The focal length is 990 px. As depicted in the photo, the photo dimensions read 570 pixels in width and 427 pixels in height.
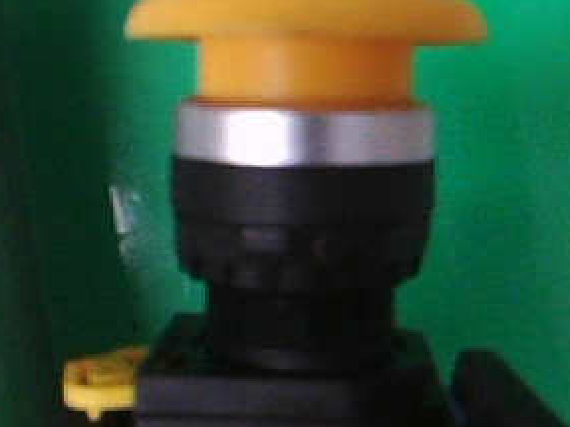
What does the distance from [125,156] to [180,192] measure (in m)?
0.137

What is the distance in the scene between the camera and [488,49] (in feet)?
0.805

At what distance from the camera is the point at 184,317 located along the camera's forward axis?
117 millimetres

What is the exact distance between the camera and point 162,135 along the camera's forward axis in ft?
0.781

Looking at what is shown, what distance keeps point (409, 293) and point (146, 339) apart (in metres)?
0.064

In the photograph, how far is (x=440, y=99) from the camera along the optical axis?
0.244 m

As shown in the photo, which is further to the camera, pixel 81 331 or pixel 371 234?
pixel 81 331

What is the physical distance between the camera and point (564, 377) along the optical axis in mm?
242

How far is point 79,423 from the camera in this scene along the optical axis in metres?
0.100

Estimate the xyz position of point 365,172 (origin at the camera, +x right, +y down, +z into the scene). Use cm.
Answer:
(0.8, -0.4, 9.7)

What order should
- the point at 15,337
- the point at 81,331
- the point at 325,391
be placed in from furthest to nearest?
1. the point at 81,331
2. the point at 15,337
3. the point at 325,391

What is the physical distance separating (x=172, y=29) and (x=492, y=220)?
15.9 cm

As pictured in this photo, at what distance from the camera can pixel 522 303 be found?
0.243 m

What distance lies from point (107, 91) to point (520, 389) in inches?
6.24

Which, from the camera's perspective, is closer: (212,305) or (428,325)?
(212,305)

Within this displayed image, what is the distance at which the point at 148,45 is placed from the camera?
0.240 m

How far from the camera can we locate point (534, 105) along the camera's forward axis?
0.246 m

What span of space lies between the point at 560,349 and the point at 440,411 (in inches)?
5.84

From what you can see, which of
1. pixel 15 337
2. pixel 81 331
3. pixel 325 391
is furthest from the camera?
pixel 81 331

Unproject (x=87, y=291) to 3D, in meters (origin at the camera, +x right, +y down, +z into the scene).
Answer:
(-0.047, 0.018, 0.236)

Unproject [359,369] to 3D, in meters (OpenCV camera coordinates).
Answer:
(0.007, 0.016, 0.100)

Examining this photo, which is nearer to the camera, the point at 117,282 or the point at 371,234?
the point at 371,234

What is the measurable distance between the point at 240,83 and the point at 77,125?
146mm
